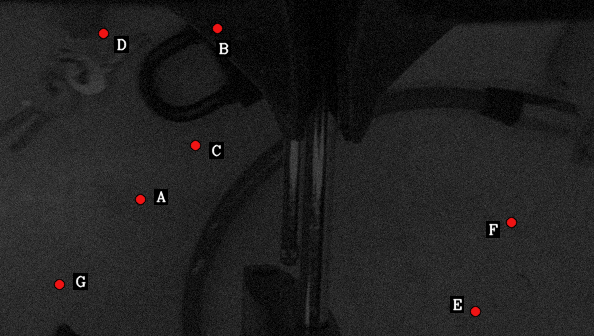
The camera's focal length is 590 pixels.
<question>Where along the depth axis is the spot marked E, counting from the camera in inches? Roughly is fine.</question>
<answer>About 16 in</answer>
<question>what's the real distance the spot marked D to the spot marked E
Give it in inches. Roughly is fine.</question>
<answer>About 11 in</answer>
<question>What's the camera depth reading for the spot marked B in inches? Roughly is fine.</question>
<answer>About 3 in</answer>
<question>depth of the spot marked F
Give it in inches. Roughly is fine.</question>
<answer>About 15 in</answer>
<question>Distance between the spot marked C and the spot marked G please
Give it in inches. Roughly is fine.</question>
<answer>About 4 in</answer>
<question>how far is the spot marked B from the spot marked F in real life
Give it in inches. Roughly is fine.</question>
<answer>About 13 in</answer>
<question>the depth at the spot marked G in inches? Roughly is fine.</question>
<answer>About 13 in</answer>
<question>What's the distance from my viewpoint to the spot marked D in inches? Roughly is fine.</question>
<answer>About 12 in</answer>
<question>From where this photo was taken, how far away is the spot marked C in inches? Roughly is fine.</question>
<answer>About 13 in</answer>
